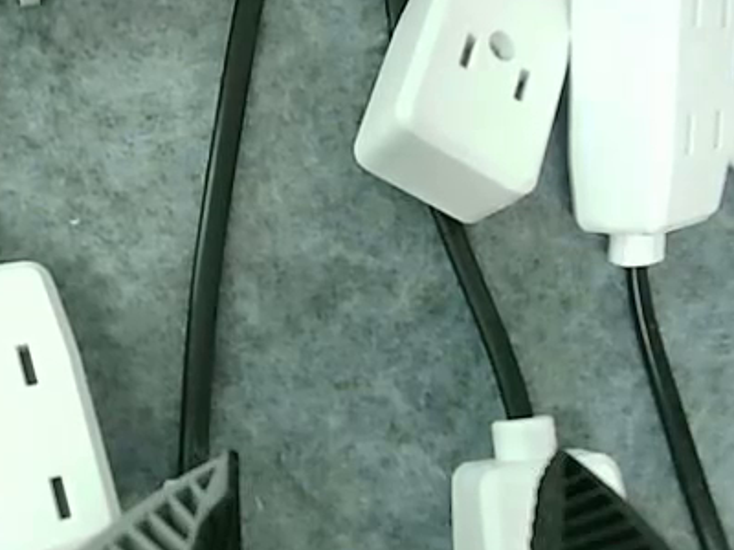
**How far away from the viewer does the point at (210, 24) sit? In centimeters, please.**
17 cm

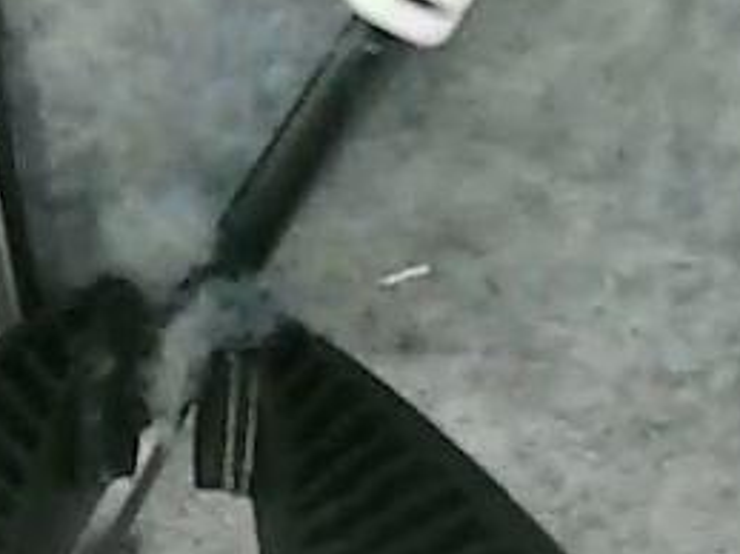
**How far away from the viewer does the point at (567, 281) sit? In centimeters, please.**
12 cm

